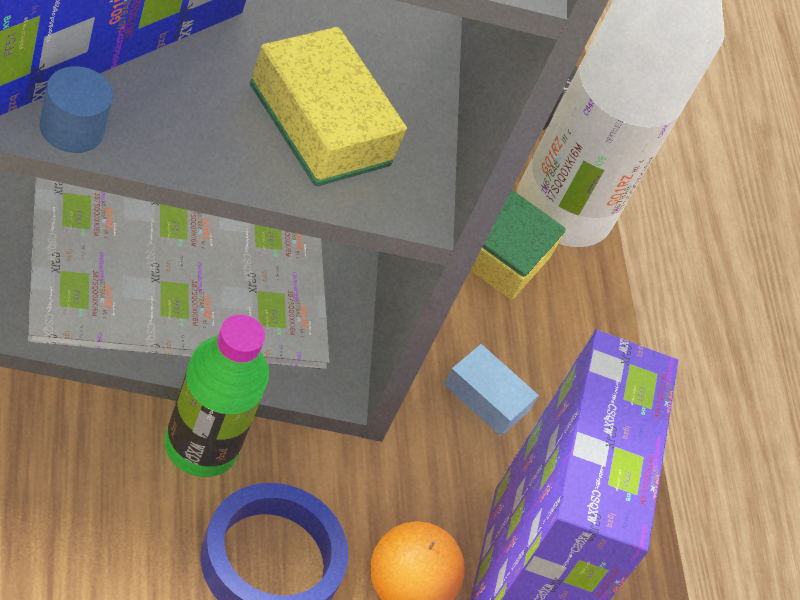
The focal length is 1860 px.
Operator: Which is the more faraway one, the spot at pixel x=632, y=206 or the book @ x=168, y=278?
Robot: the spot at pixel x=632, y=206
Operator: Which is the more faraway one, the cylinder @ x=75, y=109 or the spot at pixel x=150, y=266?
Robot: the spot at pixel x=150, y=266
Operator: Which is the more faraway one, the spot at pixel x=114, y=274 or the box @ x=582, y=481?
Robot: the spot at pixel x=114, y=274
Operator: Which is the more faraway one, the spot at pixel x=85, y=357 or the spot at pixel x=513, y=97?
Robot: the spot at pixel x=85, y=357
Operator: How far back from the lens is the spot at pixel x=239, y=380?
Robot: 1.24 m
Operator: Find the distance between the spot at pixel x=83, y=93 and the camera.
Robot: 1.15 m
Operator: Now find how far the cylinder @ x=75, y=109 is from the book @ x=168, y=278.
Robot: 0.27 m
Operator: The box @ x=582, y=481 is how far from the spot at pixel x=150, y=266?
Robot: 0.41 m
